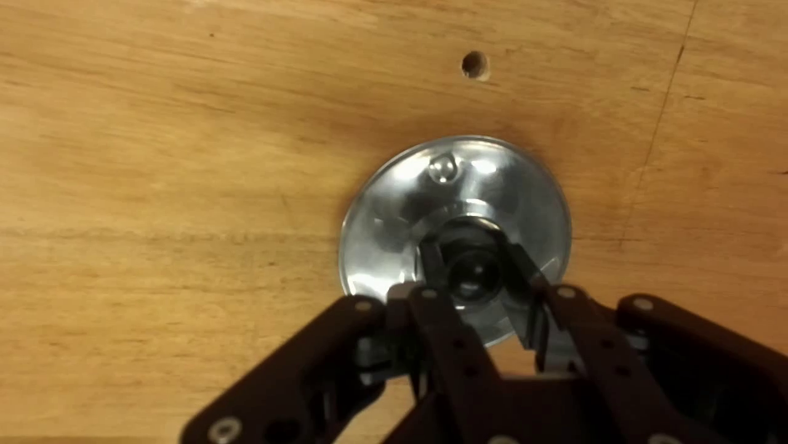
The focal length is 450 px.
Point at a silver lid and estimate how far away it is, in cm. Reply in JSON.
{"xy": [463, 176], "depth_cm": 16.9}
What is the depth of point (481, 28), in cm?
16.1
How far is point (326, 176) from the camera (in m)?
0.172
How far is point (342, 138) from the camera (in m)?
0.168
